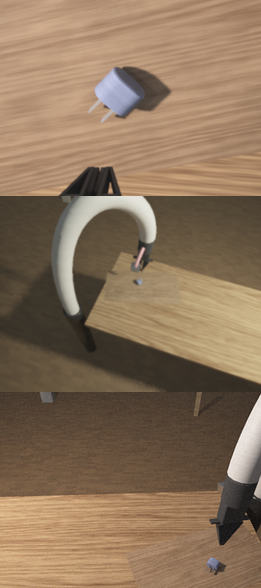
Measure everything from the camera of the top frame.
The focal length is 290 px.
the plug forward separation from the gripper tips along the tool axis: 87 mm
